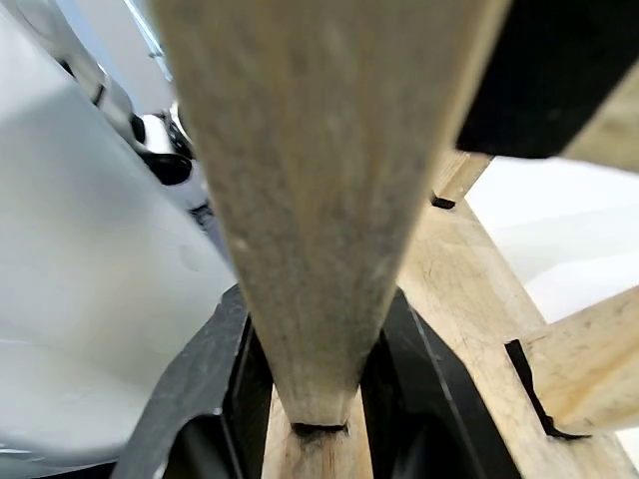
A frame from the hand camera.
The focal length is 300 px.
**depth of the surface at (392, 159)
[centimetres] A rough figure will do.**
4 cm.

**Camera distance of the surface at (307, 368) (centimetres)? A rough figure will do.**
7 cm.

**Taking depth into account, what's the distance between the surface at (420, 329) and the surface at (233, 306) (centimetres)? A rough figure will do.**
4 cm.

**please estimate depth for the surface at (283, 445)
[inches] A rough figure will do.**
4 in.

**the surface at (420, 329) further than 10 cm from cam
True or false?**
False.

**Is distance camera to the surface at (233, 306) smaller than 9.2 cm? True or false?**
True.

